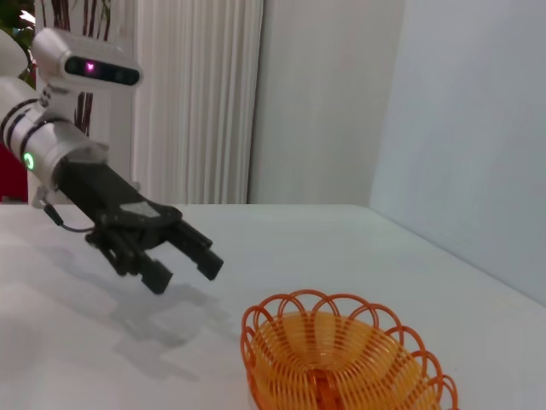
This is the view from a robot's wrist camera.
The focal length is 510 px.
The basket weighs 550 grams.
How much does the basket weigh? 550 grams
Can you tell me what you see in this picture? A white and black robot arm with a gripper reaches over a white table, with an orange woven basket in the foreground and pale curtains behind.
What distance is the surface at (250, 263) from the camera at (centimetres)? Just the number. 58.2
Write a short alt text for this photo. Robot arm near an orange woven basket
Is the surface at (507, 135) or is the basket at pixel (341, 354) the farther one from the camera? surface at (507, 135)
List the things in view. robot arm, gripper, camera, basket, white table, curtain, wall
